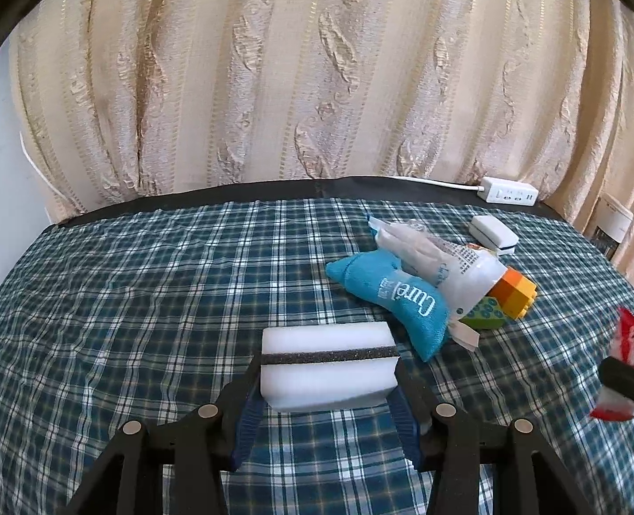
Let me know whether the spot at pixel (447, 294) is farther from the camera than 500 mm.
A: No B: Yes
A

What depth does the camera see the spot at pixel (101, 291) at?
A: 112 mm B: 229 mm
B

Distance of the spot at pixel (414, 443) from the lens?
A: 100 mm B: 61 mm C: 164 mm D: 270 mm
B

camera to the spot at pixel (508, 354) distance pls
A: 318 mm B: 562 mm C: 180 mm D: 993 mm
C

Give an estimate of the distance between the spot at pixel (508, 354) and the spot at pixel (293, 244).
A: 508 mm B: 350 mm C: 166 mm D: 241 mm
D

